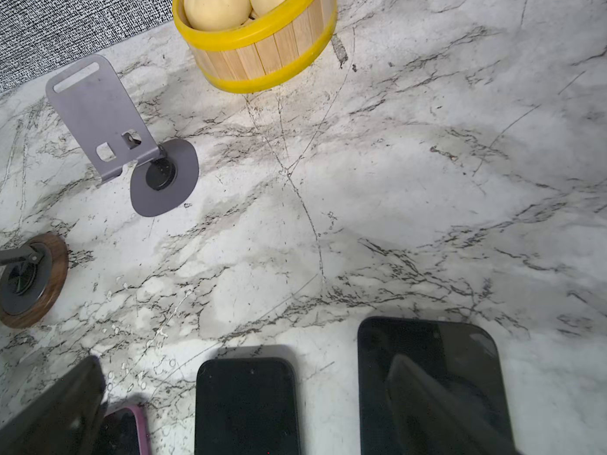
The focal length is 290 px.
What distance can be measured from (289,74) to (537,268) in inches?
9.47

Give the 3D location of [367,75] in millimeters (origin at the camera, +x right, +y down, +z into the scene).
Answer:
(56, -131, 278)

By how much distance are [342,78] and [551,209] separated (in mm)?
181

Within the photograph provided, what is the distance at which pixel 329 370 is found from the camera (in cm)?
20.5

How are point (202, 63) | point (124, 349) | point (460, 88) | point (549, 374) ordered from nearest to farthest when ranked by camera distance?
point (549, 374) → point (124, 349) → point (460, 88) → point (202, 63)

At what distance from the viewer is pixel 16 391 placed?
23.5cm

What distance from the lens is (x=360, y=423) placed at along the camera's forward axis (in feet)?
0.61

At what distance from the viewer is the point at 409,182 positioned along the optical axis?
237mm

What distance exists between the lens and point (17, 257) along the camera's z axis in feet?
0.81

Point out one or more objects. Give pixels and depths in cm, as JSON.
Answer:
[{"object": "black phone", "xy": [244, 417], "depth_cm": 19.5}]

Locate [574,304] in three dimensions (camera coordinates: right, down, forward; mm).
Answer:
(146, 39, 197)

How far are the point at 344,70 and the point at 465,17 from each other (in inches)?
4.20

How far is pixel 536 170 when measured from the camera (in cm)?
22.5

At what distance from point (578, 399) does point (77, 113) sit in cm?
35.5

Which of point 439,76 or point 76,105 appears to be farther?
point 439,76

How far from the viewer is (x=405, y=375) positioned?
0.318ft

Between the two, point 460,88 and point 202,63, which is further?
point 202,63

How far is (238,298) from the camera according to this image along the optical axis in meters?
0.23
